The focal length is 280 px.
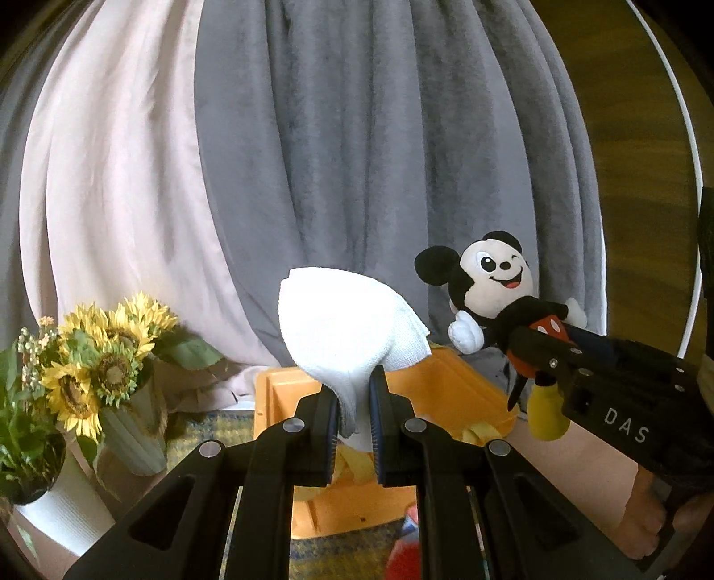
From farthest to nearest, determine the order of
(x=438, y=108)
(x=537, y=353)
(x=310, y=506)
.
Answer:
(x=438, y=108), (x=310, y=506), (x=537, y=353)

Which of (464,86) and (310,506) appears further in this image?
(464,86)

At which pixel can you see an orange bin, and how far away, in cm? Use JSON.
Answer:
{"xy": [451, 393], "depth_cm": 38.6}

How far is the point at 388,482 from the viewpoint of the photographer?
6.0 cm

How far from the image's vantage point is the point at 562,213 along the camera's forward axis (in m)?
0.314

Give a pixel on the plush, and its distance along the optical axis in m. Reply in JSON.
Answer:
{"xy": [496, 286], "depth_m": 0.168}

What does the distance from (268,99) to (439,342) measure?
1.779 feet

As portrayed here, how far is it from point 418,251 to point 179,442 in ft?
1.618

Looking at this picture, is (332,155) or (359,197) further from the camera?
(359,197)

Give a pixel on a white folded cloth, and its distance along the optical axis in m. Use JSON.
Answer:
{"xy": [348, 326], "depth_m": 0.109}

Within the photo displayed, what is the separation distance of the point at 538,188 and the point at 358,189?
298 mm

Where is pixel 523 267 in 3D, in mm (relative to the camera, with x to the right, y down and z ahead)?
(120, -25, 166)

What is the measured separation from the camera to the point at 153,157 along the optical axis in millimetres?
298

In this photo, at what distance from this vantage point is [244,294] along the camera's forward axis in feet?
1.491

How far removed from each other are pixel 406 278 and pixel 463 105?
1.008ft

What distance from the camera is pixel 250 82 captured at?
275 mm

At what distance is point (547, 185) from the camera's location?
323mm

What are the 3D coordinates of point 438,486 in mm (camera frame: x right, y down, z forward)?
(19, 42, 50)

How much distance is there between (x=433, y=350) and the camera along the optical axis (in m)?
0.412

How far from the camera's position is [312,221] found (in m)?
0.381
